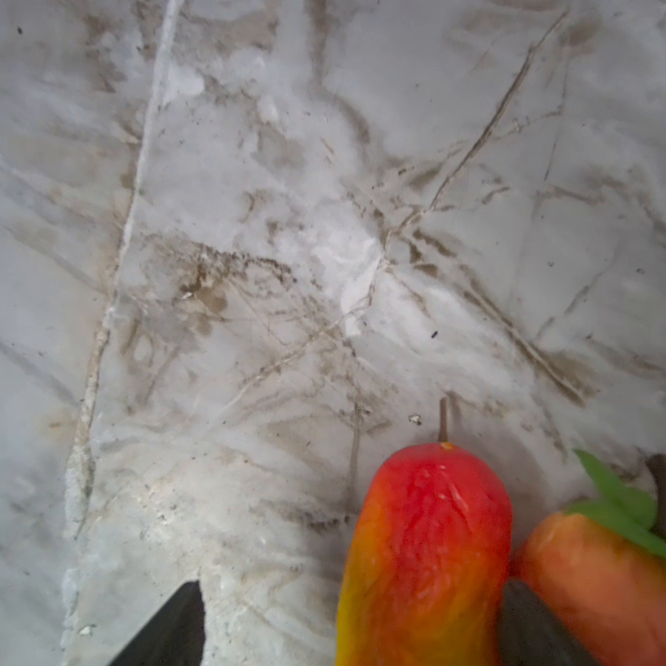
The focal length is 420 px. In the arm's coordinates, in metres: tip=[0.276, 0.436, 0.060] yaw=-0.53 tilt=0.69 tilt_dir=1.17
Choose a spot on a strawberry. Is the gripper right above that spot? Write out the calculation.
Strawberry: pixel (634, 615)
Where the gripper would land: (353, 589)
Offset right in the image: about 0.058 m
Offset up in the image: about 0.000 m
Image right, in the arm's axes = (cos(yaw), sin(yaw)) = (cos(-0.53), sin(-0.53)) = (0.863, -0.506)
Image up, in the arm's axes = (-sin(yaw), cos(yaw)) = (0.506, 0.863)
Move = offset right * image right + offset up * image up = 0.058 * (0.863, -0.506) + 0.000 * (0.506, 0.863) = (0.050, -0.029) m
Goal = tip + move = (0.276, 0.436) + (0.050, -0.029) = (0.326, 0.407) m
Length of the move = sqrt(0.050^2 + (-0.029)^2) = 0.058 m
Lined up (within 0.02 m)? 0.058 >= 0.02, so no
